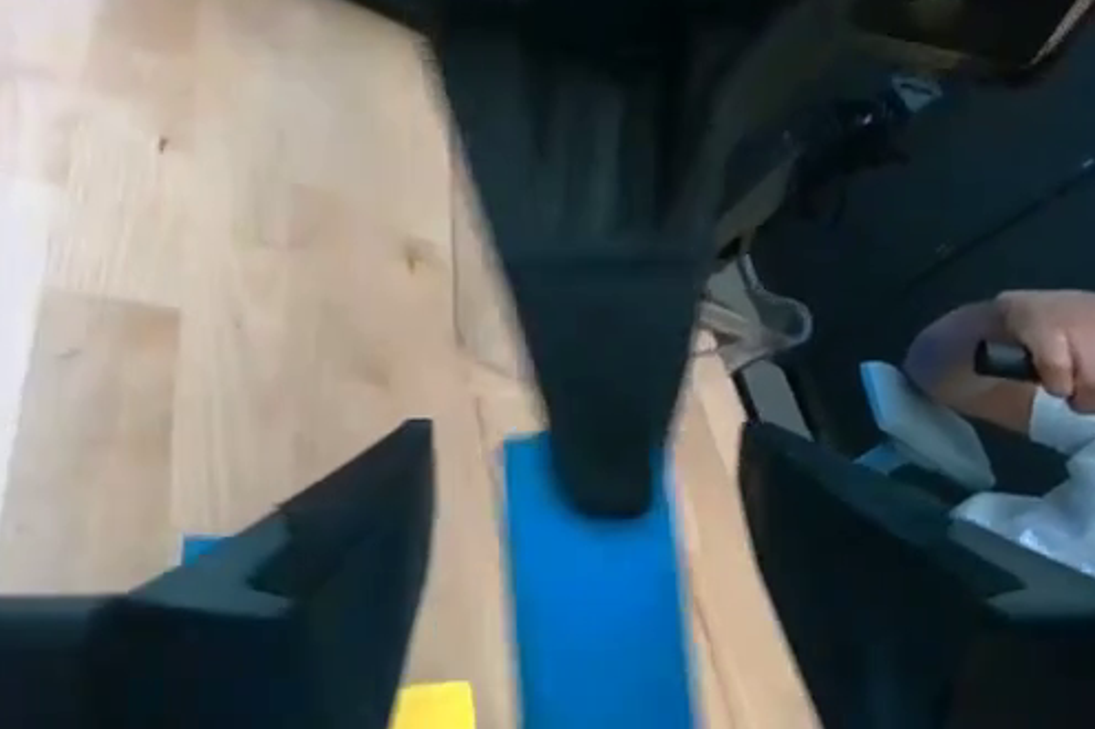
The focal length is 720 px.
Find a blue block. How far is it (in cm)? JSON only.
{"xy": [592, 566], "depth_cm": 9.8}
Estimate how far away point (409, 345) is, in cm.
35.5
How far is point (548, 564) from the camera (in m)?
0.098
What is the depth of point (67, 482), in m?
0.233
